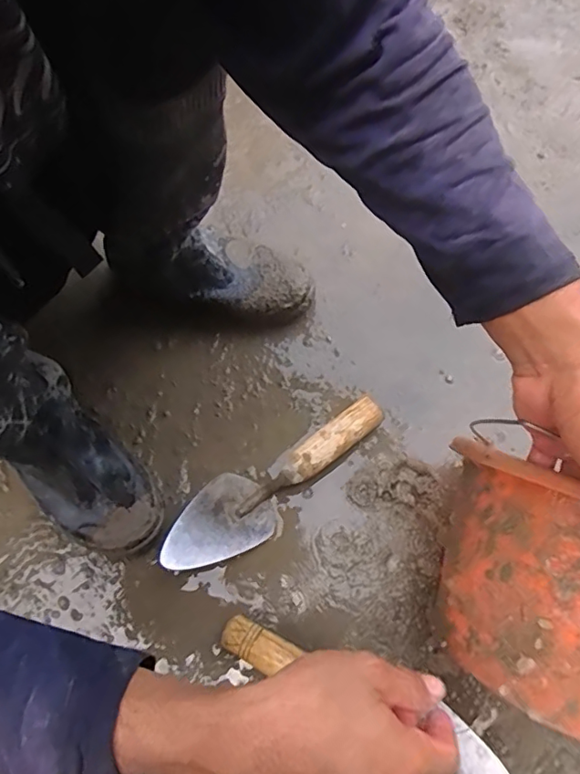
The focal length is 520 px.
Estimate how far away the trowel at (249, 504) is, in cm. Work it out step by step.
Opposite edges: (164, 542), (382, 421)
True size ≈ 25.7 cm
Size in the image = sqrt((382 - 164)^2 + (542 - 421)^2) = 249 px
Depth = focal length * true size / size in the image = 520 * 25.7 / 249 = 53.7 cm
